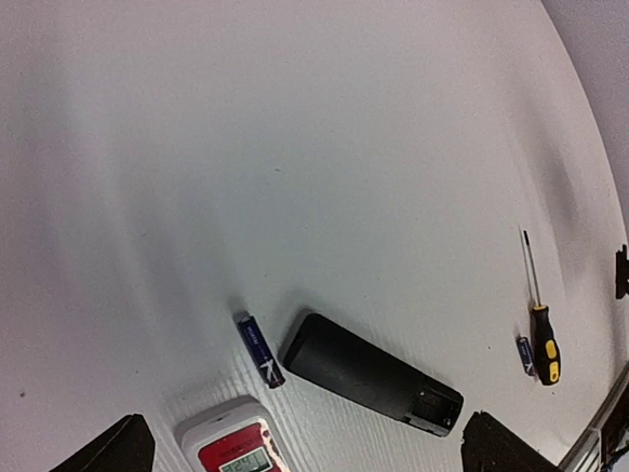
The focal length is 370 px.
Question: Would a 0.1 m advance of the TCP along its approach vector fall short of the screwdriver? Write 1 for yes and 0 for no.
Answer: 1

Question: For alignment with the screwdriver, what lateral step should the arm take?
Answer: Right by 0.231 m

